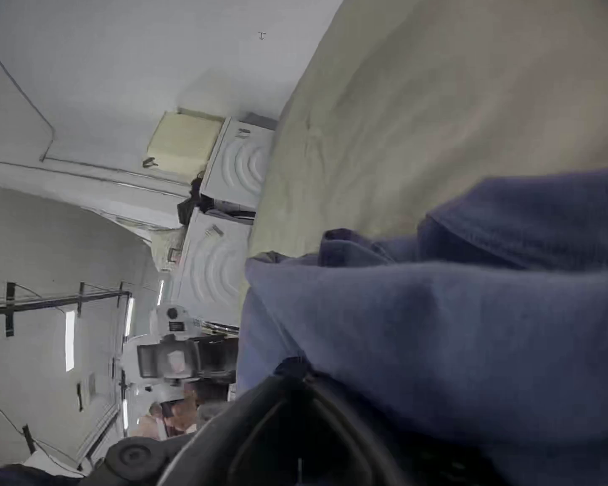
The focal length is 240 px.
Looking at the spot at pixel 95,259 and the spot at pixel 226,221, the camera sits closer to the spot at pixel 226,221.
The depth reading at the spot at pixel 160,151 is 4.4 feet.
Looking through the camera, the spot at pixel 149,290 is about 17.6 feet away.
